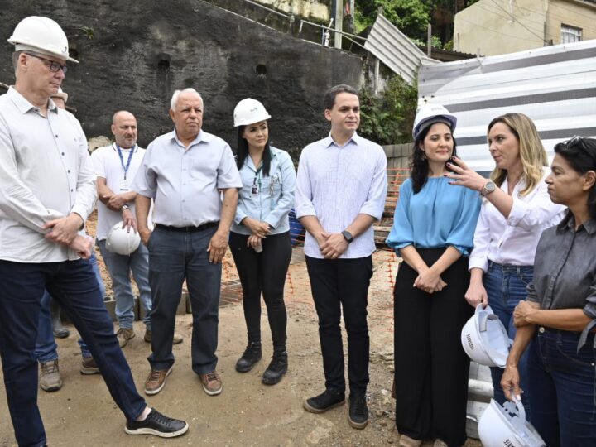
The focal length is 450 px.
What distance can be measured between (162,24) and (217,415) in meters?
7.79

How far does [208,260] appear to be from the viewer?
3.14 meters

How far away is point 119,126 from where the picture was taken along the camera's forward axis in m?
3.79

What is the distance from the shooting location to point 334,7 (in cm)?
1136

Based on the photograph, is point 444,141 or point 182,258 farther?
point 182,258

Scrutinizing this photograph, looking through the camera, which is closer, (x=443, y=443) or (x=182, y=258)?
(x=443, y=443)

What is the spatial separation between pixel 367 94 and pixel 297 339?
7943 mm

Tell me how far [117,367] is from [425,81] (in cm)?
353

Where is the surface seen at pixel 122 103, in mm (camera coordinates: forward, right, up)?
(8352, -3242, 2204)

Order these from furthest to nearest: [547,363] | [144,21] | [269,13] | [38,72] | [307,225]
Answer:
[269,13]
[144,21]
[307,225]
[38,72]
[547,363]

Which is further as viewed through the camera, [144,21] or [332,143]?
[144,21]

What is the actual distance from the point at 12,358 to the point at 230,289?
341 cm

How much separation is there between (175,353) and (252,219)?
142cm

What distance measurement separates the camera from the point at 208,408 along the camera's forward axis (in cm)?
302

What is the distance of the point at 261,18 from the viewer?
34.2 feet

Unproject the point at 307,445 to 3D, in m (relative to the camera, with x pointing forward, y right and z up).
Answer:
(2.67, 0.06, -1.31)

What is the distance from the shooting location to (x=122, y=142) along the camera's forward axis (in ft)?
12.5

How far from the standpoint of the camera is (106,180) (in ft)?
12.2

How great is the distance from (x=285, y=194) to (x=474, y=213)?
1415 mm

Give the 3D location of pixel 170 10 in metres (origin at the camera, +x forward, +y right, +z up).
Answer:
(8.59, -2.42, 4.04)

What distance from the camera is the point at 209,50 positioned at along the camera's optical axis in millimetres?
8992

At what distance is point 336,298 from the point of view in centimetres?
294

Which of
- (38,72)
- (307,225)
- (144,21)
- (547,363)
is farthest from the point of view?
(144,21)
